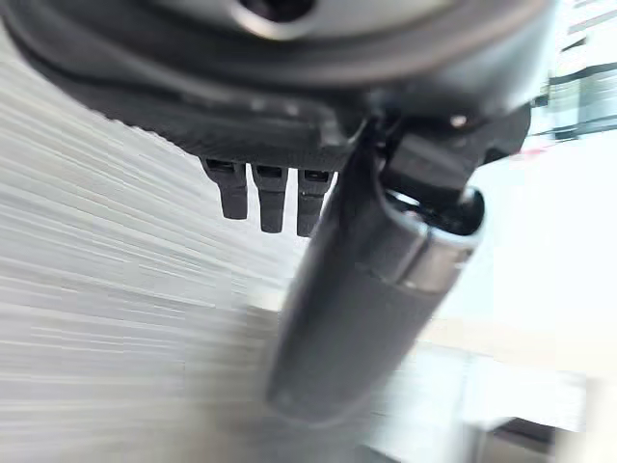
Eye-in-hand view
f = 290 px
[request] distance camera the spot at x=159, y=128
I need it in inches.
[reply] It's 2.5 inches away.
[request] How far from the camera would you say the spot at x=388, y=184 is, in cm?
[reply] It's 6.1 centimeters away.
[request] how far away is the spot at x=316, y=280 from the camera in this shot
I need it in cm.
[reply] Depth: 6.9 centimeters.
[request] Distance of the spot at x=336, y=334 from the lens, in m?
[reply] Approximately 0.070 meters.
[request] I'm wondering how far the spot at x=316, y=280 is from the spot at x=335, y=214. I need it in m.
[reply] Somewhere around 0.016 meters.
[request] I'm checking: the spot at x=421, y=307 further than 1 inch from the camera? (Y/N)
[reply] Y
